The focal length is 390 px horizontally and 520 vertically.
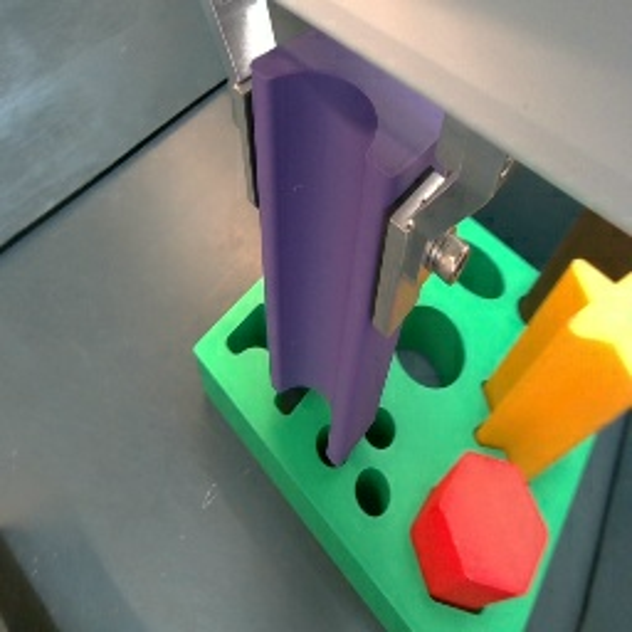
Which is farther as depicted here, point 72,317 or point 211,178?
point 211,178

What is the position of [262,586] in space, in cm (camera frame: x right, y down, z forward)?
(-3.0, 13.3, 25.1)

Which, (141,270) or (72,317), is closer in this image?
(72,317)

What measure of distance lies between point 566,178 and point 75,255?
39.2 cm

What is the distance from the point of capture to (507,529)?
178 mm

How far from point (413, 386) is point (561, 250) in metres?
0.118

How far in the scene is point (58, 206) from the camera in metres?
0.375

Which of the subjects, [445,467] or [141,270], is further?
[141,270]

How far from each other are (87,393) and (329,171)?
258 mm

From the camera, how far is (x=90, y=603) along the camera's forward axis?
9.50 inches

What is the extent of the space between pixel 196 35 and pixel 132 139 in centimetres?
13.0

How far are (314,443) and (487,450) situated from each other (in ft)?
0.367

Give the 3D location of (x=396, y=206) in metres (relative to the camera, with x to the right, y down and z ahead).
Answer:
(0.026, -0.025, 0.116)

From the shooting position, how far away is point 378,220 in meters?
0.117

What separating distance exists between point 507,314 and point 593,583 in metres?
0.147

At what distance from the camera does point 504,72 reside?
0.064 metres

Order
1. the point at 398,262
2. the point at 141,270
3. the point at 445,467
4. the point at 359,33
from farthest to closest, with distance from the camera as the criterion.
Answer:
1. the point at 141,270
2. the point at 445,467
3. the point at 398,262
4. the point at 359,33

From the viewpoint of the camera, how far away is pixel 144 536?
25.9 centimetres

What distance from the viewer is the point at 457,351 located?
0.290 meters

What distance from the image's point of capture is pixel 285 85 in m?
0.125

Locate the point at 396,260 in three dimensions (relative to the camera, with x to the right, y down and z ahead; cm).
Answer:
(2.7, -1.3, 11.8)

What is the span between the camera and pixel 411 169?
0.362 ft

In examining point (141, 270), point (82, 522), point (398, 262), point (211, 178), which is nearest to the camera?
point (398, 262)
